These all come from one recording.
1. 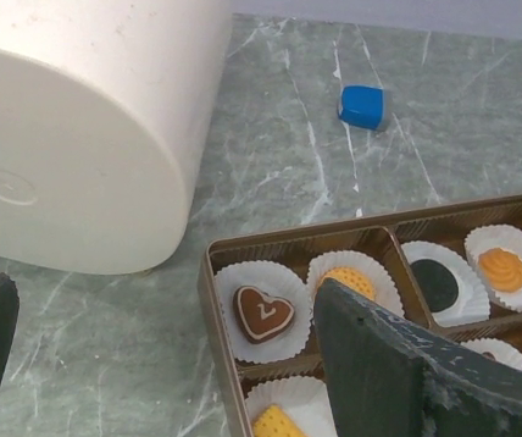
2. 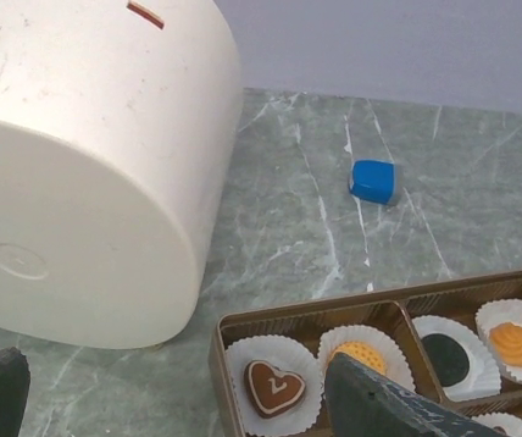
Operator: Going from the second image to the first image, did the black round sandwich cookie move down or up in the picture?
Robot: up
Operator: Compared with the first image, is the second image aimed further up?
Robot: yes
